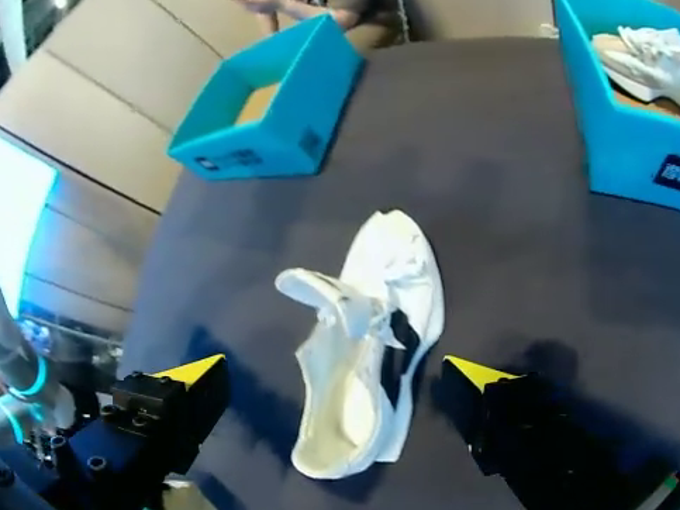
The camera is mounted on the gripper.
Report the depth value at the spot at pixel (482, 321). The camera is 283 mm from the spot at pixel (482, 321).
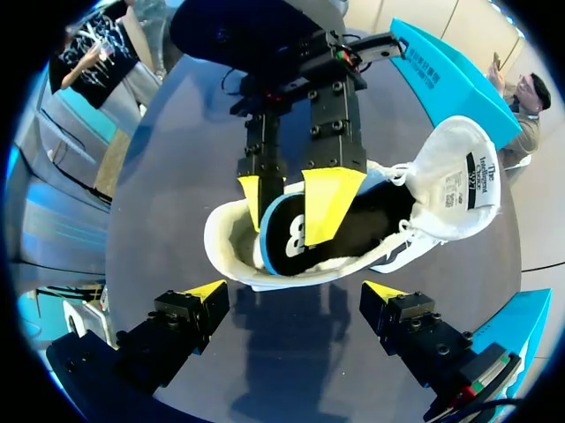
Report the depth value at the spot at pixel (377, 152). The camera is 246 mm from the spot at pixel (377, 152).
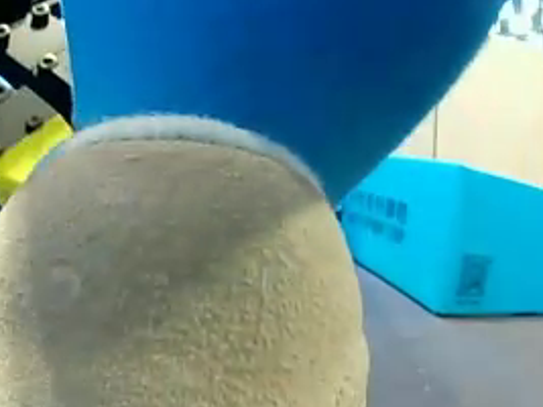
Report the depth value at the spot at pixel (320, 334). The camera is 63 mm from the spot at pixel (320, 334).
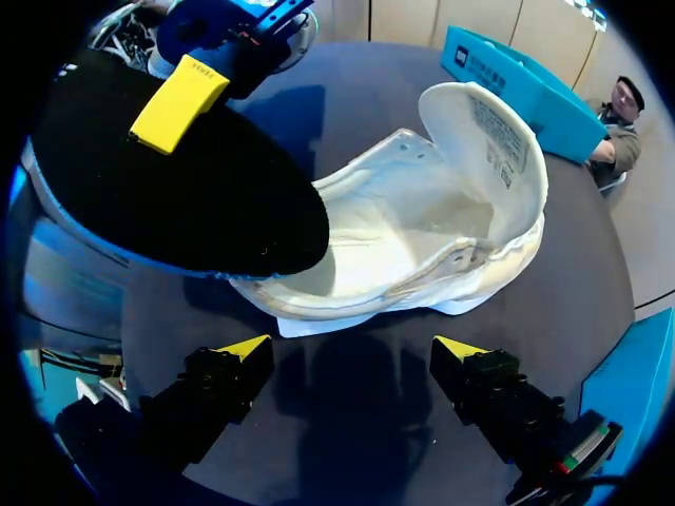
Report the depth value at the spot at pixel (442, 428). The camera is 149 mm from the spot at pixel (442, 428).
